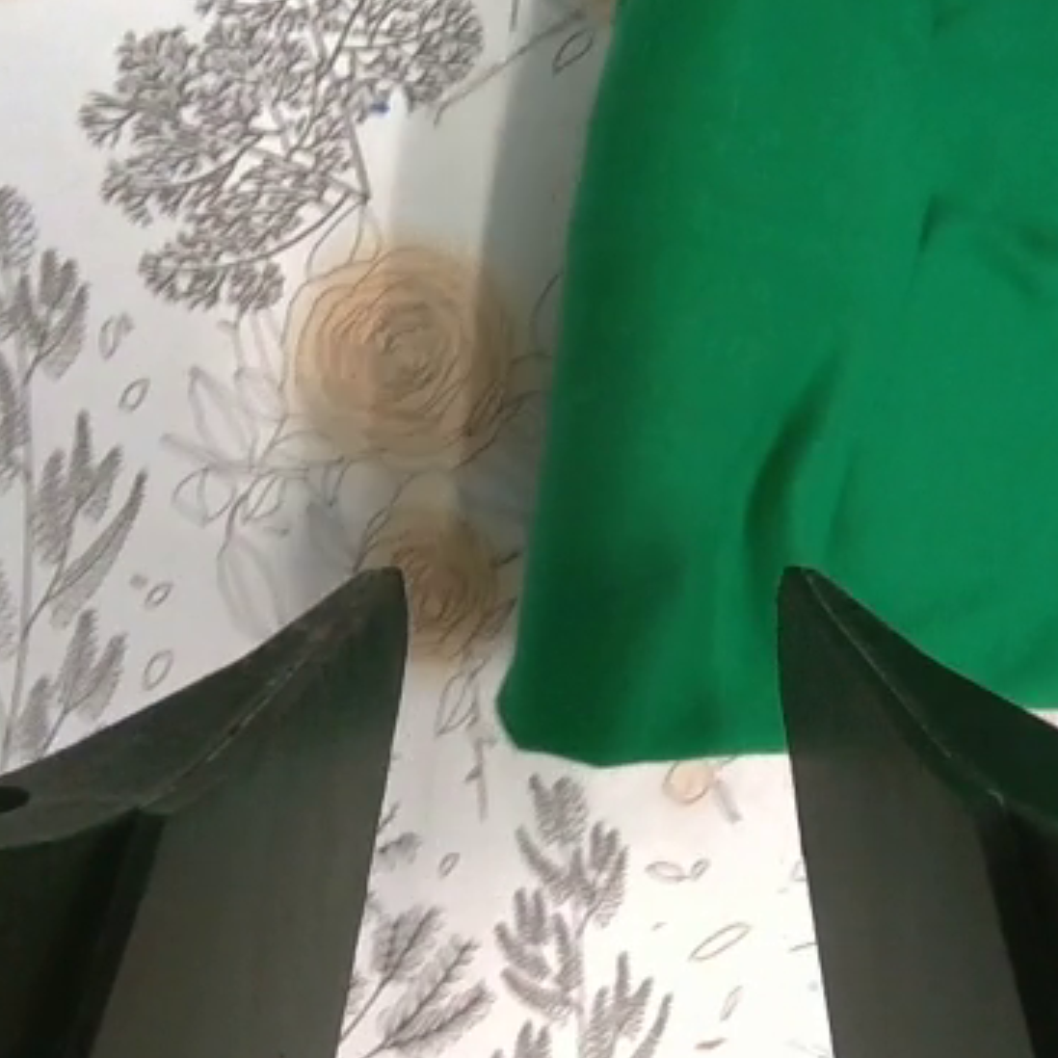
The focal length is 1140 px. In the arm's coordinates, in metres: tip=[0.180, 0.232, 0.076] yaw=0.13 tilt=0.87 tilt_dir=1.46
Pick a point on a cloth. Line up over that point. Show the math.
Cloth: at (1044, 255)
Where the gripper would land: (539, 565)
Gap right in the image ≈ 0.108 m
Gap up in the image ≈ 0.055 m
Image right, in the arm's axes = (cos(yaw), sin(yaw)) = (cos(0.13), sin(0.13)) = (0.992, 0.130)
Image up, in the arm's axes = (-sin(yaw), cos(yaw)) = (-0.130, 0.992)
Move = gap right × image right + gap up × image up = 0.108 × (0.992, 0.130) + 0.055 × (-0.130, 0.992) = (0.100, 0.069) m
Target = tip + move = (0.180, 0.232) + (0.100, 0.069) = (0.280, 0.301) m
Length of the move = √(0.100² + 0.069²) = 0.121 m
Lined up to begin with (within 0.02 m)? 0.121 ≥ 0.02, so no
